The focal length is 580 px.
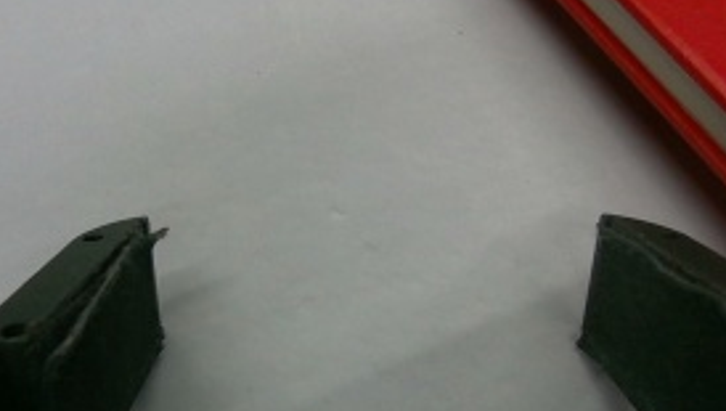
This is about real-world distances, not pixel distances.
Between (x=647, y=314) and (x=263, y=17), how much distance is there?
0.10 metres

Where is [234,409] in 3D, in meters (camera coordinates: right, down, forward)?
(-0.022, 0.035, 0.096)

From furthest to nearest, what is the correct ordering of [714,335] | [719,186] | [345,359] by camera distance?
[719,186] > [345,359] > [714,335]

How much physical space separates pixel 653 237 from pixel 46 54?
128 millimetres

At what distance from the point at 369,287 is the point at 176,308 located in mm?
36

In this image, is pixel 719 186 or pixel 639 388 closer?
pixel 639 388

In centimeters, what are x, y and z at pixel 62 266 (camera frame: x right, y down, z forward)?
(-3.8, 0.8, 7.1)

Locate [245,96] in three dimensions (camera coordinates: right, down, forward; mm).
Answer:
(-26, -24, 126)

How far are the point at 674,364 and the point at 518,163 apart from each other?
0.06 meters

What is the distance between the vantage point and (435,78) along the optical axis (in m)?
0.13

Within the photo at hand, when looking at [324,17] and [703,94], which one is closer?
[703,94]

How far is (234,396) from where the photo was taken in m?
0.10

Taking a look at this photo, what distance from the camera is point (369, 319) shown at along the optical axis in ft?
0.34

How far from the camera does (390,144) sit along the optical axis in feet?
0.40

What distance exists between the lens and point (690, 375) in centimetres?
7.3

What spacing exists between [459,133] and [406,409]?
0.06 meters

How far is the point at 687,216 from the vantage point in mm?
119

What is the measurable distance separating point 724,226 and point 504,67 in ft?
0.18

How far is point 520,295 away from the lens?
0.11m

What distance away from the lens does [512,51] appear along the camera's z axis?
13.5 cm

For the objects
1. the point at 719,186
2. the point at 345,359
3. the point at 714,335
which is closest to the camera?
the point at 714,335

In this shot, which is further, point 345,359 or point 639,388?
point 345,359

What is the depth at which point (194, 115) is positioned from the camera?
123 mm
